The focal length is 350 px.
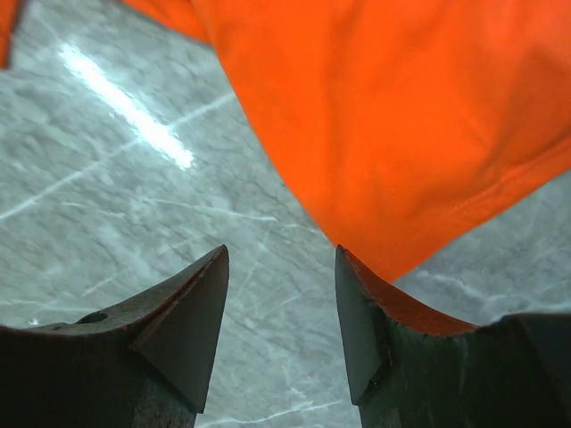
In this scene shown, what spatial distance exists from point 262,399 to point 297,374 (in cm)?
3.7

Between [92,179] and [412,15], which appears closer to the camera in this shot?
[412,15]

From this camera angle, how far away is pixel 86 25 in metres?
0.217

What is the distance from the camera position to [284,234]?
0.239 m

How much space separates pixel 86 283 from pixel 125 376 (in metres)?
0.235

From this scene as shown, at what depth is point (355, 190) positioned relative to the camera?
21.7 cm

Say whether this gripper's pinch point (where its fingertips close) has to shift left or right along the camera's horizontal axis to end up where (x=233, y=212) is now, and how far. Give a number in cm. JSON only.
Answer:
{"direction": "left", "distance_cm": 3.5}

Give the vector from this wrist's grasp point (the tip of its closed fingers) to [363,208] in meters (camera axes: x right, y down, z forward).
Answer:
(0.050, -0.021, 0.070)

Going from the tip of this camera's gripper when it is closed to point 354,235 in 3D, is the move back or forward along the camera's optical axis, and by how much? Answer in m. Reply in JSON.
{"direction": "forward", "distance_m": 0.075}

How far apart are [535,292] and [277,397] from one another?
0.200 meters

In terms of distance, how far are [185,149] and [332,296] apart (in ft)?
0.465

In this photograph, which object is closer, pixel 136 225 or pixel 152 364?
pixel 152 364

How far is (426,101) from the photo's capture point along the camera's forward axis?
20.1cm

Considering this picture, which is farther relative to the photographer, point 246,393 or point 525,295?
point 246,393

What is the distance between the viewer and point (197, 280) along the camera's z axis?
0.342 feet

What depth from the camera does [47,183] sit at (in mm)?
243

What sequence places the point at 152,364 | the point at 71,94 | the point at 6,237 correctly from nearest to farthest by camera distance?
the point at 152,364 < the point at 71,94 < the point at 6,237

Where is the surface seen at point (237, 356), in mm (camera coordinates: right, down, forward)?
(-41, 109, 263)

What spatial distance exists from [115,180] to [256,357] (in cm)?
16.3

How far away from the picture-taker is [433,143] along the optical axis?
20.4cm

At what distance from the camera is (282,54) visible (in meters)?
0.200

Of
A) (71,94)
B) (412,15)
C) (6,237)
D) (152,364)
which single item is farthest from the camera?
(6,237)

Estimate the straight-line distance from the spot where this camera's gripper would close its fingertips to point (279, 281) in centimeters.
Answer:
10.2

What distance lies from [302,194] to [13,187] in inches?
8.08

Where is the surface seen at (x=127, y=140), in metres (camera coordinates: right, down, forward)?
(-0.110, -0.048, 0.232)

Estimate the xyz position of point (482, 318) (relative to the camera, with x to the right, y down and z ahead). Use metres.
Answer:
(0.132, 0.074, 0.243)

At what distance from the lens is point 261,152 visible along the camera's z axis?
0.227 metres
